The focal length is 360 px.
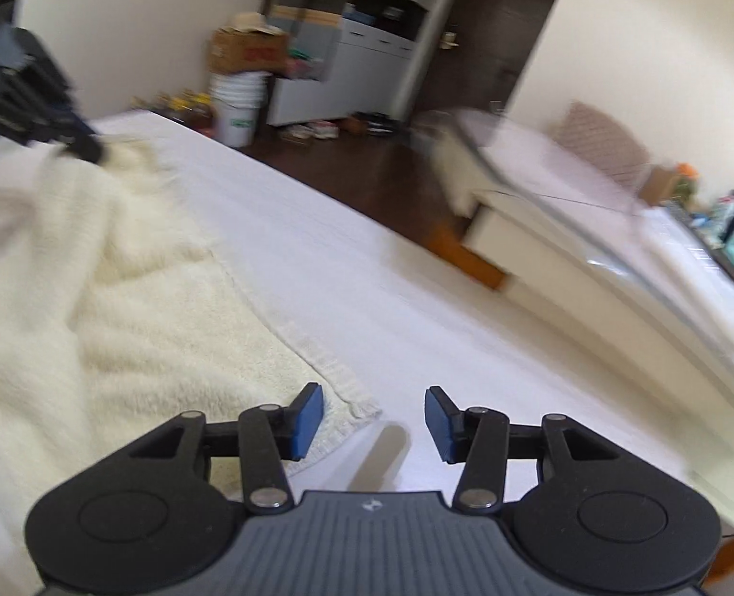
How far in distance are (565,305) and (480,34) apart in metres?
3.276

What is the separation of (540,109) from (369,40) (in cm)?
147.5

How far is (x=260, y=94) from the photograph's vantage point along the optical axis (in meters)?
1.741

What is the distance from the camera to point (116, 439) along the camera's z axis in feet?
0.355

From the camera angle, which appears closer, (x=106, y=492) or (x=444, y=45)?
(x=106, y=492)

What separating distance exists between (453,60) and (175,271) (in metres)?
3.369

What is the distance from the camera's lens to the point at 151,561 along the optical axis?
0.034 meters

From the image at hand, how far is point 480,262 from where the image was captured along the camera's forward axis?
0.301 m

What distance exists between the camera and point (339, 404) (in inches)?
6.94

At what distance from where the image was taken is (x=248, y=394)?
14.5 cm

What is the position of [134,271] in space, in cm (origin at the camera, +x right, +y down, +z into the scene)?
(-13.9, -1.7, 17.9)

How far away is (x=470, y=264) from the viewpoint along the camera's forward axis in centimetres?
30.6

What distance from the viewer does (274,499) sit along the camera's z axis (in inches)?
2.11

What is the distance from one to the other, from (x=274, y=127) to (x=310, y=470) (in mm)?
2258

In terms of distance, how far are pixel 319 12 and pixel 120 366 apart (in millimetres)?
2509

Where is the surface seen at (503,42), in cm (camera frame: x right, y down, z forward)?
(115.8, -223.1, 231.4)

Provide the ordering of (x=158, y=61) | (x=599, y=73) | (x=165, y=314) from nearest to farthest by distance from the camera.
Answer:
(x=165, y=314)
(x=599, y=73)
(x=158, y=61)

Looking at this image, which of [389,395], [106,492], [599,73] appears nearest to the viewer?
[106,492]

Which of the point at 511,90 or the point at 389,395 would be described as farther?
the point at 511,90

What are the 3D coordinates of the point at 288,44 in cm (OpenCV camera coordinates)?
(-46.1, -148.7, 165.0)

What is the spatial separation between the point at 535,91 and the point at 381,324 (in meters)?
1.634

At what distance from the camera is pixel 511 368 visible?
237 mm
